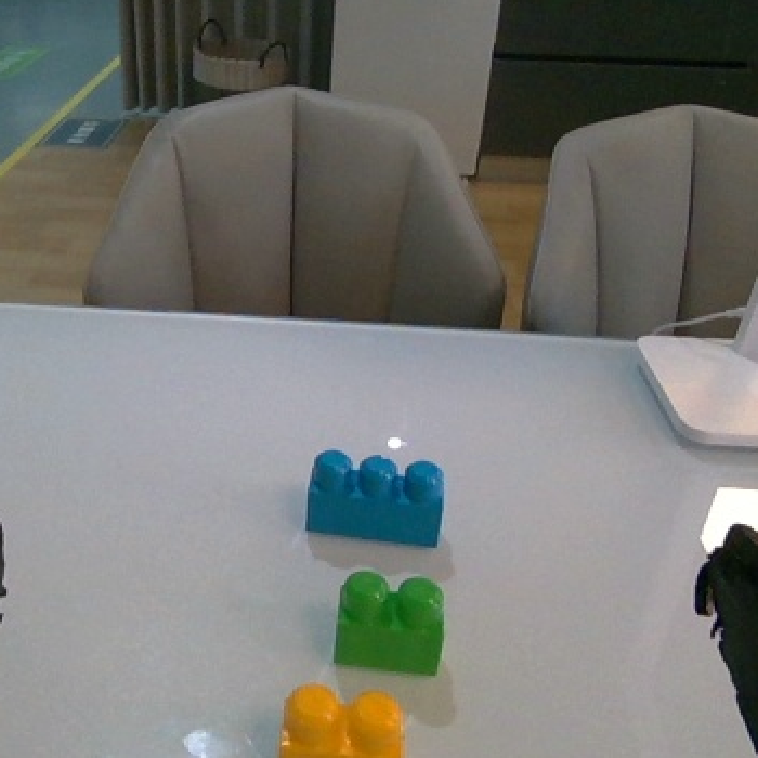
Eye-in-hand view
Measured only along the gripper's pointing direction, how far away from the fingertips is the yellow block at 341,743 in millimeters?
200 mm
